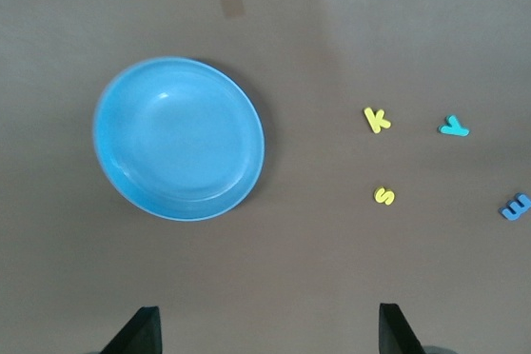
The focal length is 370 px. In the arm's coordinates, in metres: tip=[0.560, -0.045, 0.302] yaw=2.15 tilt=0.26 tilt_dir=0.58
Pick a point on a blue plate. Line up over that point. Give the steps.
Blue plate: at (179, 139)
Spot straight below the gripper: (286, 137)
Offset right in the image ~ -0.130 m
Offset up in the image ~ 0.002 m
Image right, in the arm's axes = (cos(yaw), sin(yaw)) = (cos(2.15), sin(2.15)) = (-0.547, 0.837)
Image up, in the arm's axes = (-sin(yaw), cos(yaw)) = (-0.837, -0.547)
Move = offset right * image right + offset up * image up = -0.130 * (-0.547, 0.837) + 0.002 * (-0.837, -0.547) = (0.069, -0.110) m
New position = tip + move = (0.560, -0.045) + (0.069, -0.110) = (0.629, -0.155) m
Length of the move = sqrt(0.069**2 + (-0.110)**2) = 0.130 m
Lined up already (within 0.02 m)? 0.130 >= 0.02, so no
